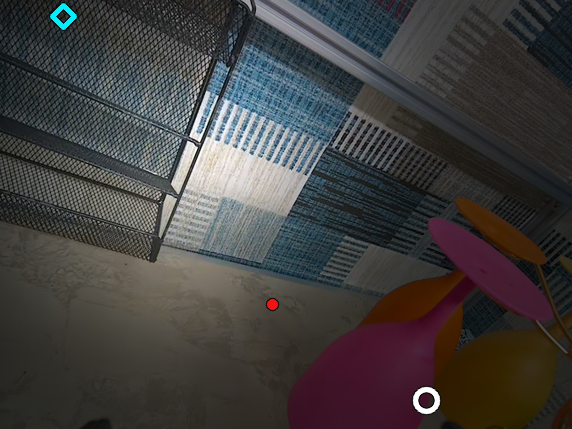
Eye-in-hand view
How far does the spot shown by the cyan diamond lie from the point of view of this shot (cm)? 41.8 centimetres
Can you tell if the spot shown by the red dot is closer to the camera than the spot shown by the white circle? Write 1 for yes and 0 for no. 0
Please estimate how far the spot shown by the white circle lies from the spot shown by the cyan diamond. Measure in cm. 51.9 centimetres
